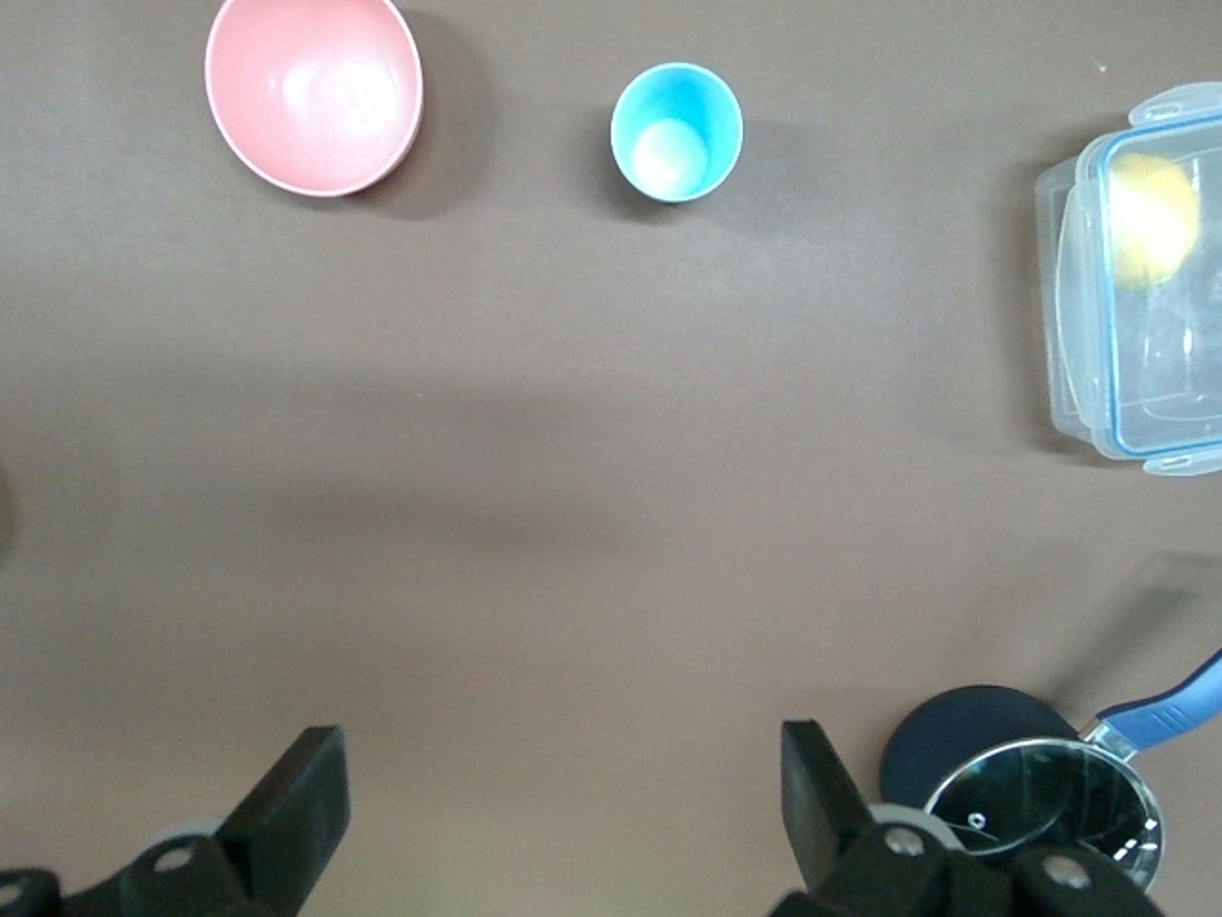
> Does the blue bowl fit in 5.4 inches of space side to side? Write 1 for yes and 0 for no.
1
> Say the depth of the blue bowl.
19.4 inches
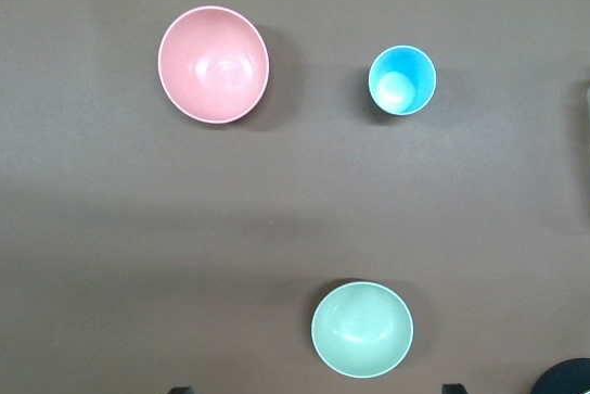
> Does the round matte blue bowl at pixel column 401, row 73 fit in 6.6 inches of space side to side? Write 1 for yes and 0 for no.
1
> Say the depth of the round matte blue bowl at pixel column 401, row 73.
21.1 inches
